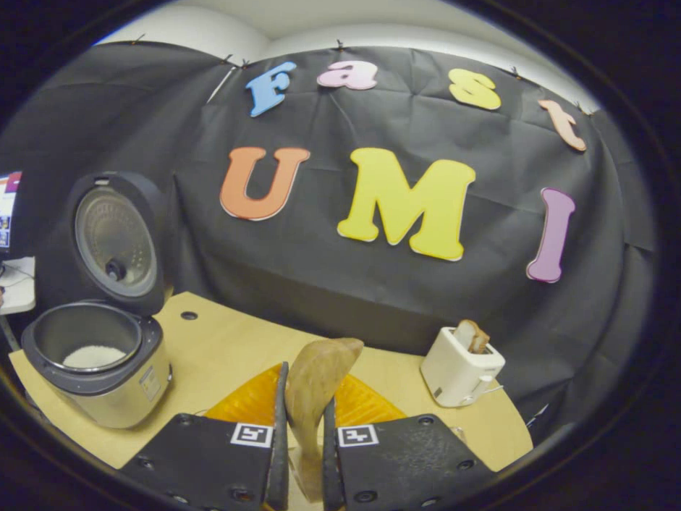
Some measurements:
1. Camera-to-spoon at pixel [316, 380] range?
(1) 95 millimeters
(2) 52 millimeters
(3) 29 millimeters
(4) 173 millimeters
1
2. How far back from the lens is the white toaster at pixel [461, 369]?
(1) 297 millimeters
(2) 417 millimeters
2
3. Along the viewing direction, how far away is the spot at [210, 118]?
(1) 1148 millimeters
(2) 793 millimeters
2
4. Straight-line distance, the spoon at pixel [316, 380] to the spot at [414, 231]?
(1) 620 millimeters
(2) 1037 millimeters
1
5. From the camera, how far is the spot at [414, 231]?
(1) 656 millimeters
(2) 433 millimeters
1
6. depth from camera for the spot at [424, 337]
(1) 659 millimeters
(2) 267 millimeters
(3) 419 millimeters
1
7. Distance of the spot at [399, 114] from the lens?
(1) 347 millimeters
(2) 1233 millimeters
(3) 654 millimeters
3
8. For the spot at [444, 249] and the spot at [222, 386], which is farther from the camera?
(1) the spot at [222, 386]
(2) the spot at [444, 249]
2
